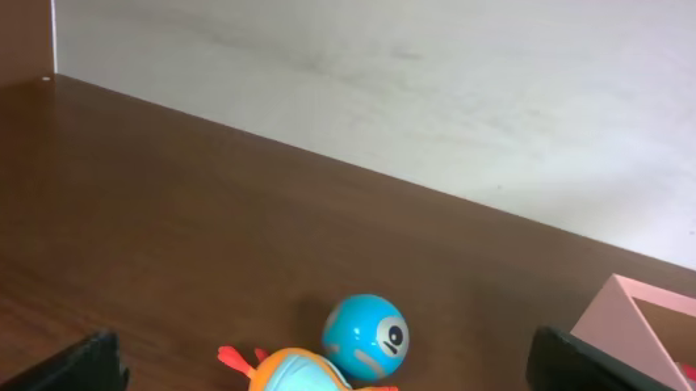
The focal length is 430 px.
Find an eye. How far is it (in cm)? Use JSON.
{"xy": [391, 329], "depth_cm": 27.9}
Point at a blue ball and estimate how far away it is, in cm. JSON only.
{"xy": [365, 329], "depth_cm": 27.6}
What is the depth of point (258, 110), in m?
0.63
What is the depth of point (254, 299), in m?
0.35
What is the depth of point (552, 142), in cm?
56.4
